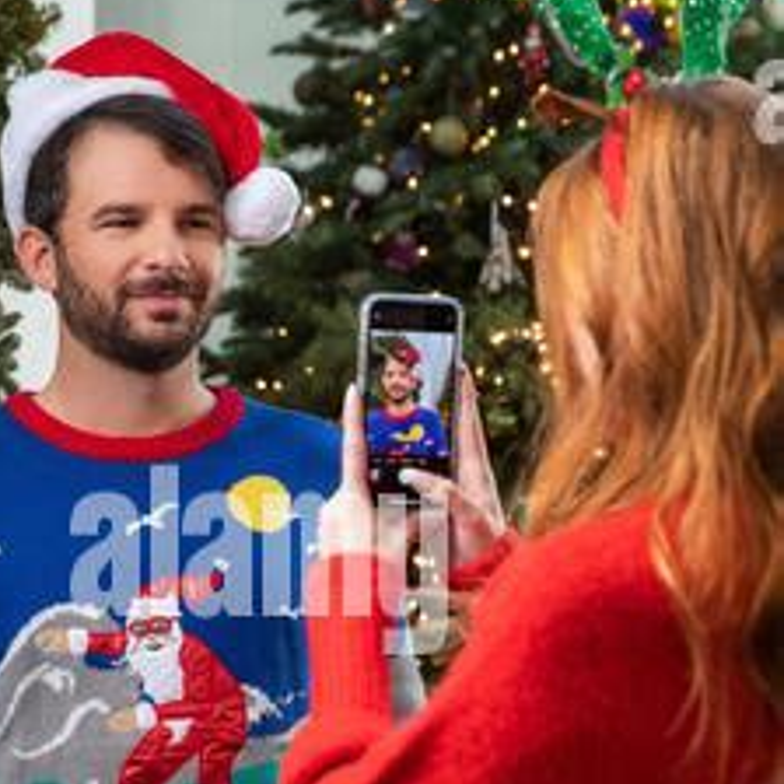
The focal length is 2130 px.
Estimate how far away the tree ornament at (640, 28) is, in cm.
328.9
